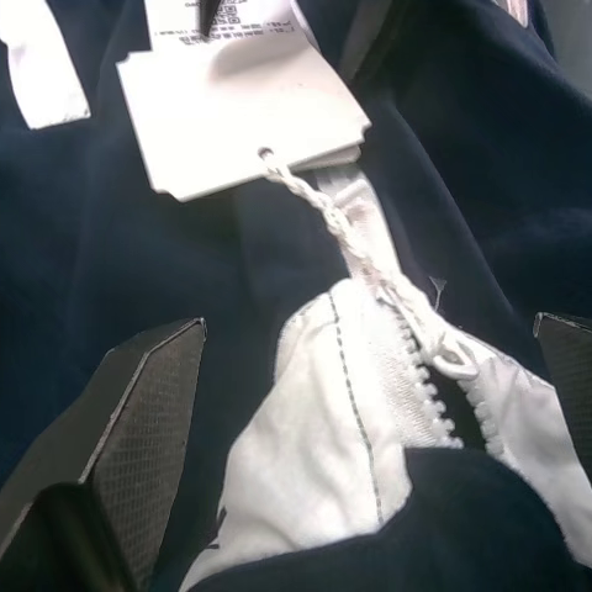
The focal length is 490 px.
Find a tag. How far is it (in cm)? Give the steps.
Pixel: (220, 101)
Endpoints: (136, 135), (342, 81)
Size in the image = sqrt((342 - 136)^2 + (135 - 81)^2) = 213 px
Real size: about 7.2 cm
Distance from the camera = focal length * real size / size in the image = 490 * 7.2 / 213 = 16.6 cm
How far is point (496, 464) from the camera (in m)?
0.093
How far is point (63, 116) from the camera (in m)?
0.161
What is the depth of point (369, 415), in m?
0.098
